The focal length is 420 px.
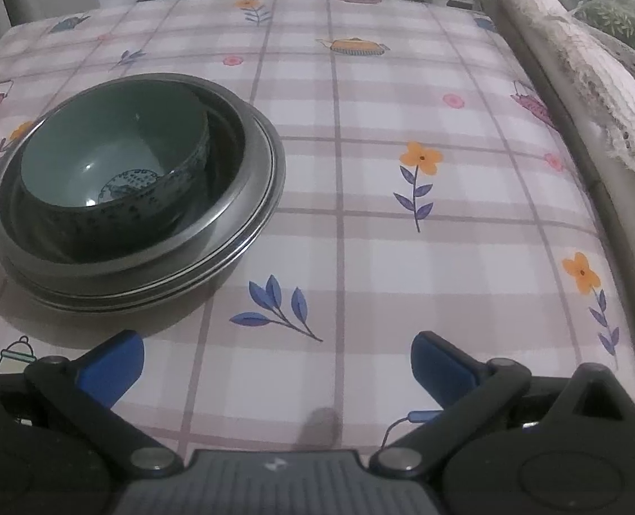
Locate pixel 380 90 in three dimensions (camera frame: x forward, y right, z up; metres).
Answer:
(0.362, 0.061, 0.153)

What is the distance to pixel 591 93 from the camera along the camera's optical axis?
1.103 feet

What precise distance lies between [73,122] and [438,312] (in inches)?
9.93

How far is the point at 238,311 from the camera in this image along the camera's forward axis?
22.5 centimetres

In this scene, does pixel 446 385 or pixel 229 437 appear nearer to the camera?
pixel 446 385

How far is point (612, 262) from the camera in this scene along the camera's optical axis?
263 millimetres

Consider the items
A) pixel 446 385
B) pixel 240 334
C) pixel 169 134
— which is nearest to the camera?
pixel 446 385

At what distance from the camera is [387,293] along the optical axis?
9.29 inches

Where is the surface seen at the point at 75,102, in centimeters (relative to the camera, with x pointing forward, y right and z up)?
(22.2, -15.3, 9.9)

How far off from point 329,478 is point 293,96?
0.344 m

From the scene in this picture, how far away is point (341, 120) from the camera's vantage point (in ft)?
1.090

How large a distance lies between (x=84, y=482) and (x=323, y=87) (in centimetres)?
36.9

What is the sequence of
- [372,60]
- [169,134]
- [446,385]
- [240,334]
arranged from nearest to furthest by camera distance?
[446,385] < [240,334] < [169,134] < [372,60]

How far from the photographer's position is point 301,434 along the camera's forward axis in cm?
18.7

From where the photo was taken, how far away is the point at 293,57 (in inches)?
15.64

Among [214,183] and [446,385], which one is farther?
[214,183]

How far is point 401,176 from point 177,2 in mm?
470

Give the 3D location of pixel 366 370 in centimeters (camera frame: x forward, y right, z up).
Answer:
(20.8, 2.6, -5.8)

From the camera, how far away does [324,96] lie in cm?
35.3

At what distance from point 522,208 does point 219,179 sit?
21.3cm

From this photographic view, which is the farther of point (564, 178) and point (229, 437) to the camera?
point (564, 178)

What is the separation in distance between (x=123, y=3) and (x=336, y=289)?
2.052m

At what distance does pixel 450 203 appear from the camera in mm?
280
